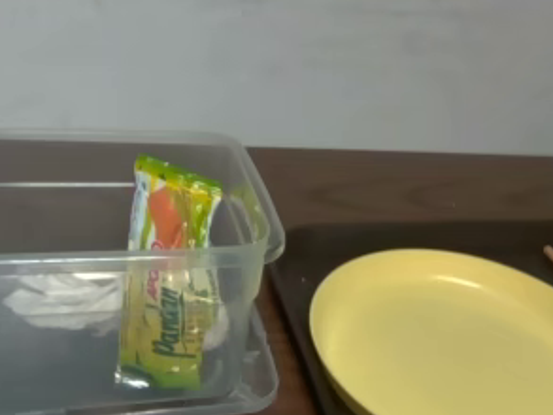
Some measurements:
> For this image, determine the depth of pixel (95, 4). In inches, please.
Depth: 21.2 in.
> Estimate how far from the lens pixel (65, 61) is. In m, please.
About 0.555 m.
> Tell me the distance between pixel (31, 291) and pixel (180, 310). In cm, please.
They're about 6.6 cm apart.
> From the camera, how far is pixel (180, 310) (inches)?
About 11.0 in.
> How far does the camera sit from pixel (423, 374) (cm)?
Its depth is about 34.7 cm.
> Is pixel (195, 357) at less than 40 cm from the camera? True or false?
True.
